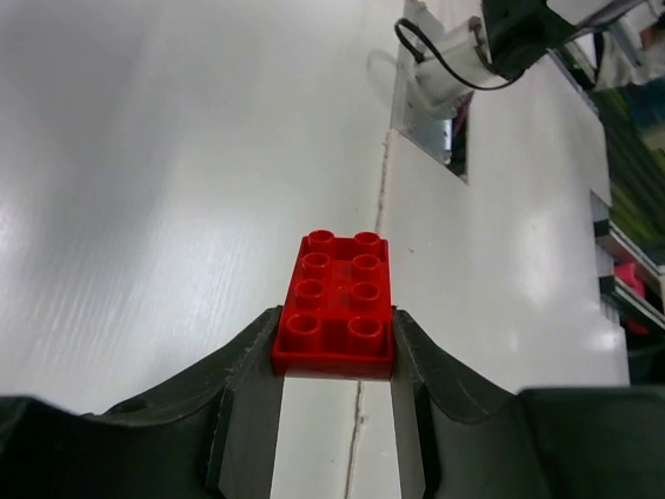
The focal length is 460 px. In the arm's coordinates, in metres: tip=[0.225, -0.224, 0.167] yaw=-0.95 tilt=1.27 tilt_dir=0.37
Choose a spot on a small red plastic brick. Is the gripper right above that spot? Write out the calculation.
Small red plastic brick: pixel (336, 301)
Going straight down, the gripper lands at: (336, 320)
Gap right in the image ≈ -0.008 m
Gap up in the image ≈ 0.003 m
Image right, in the arm's axes = (cos(yaw), sin(yaw)) = (cos(-0.95), sin(-0.95)) = (0.582, -0.813)
Image up, in the arm's axes = (-sin(yaw), cos(yaw)) = (0.813, 0.582)
Move = gap right × image right + gap up × image up = -0.008 × (0.582, -0.813) + 0.003 × (0.813, 0.582) = (-0.002, 0.008) m
New position = tip + move = (0.225, -0.224) + (-0.002, 0.008) = (0.223, -0.216) m
Distance to move = √((-0.002)² + 0.008²) = 0.008 m
Lined up (within 0.02 m)? 0.008 < 0.02, so yes
